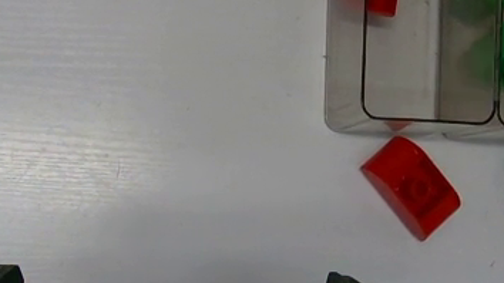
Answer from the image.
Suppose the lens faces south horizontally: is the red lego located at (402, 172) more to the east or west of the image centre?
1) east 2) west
2

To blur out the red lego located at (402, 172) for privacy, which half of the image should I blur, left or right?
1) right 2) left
1

